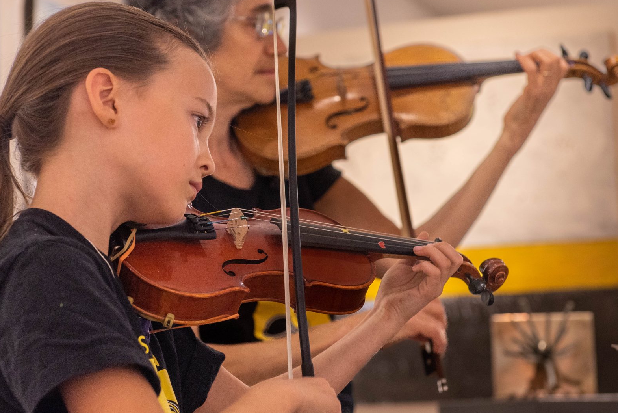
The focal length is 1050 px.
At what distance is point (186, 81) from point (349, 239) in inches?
16.9

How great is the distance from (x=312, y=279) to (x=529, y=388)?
297 cm

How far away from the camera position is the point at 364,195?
1.80 meters

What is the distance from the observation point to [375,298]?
1401mm

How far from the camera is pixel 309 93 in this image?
77.9 inches

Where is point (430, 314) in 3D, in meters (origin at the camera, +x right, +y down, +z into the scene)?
(0.18, 0.16, 1.61)

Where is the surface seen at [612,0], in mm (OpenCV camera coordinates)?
(1837, -1248, 6457)

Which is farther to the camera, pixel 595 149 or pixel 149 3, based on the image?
pixel 595 149

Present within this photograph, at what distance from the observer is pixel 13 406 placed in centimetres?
96

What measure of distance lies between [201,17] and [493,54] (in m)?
2.90

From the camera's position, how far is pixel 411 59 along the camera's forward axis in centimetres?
216

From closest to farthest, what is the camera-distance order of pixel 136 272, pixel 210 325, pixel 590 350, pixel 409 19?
pixel 136 272, pixel 210 325, pixel 590 350, pixel 409 19

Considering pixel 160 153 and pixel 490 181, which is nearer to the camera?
pixel 160 153

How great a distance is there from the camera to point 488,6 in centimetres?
663

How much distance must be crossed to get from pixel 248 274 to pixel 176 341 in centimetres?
16

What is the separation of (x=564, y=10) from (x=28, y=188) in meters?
3.62

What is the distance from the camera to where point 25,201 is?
1186 mm

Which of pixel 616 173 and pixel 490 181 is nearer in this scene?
pixel 490 181

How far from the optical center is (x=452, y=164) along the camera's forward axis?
175 inches

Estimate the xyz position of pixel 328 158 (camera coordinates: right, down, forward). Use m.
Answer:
(0.03, -0.08, 1.84)

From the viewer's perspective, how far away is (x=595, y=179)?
4260 millimetres

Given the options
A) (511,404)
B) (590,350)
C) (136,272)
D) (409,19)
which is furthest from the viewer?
(409,19)

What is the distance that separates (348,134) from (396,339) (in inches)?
20.3
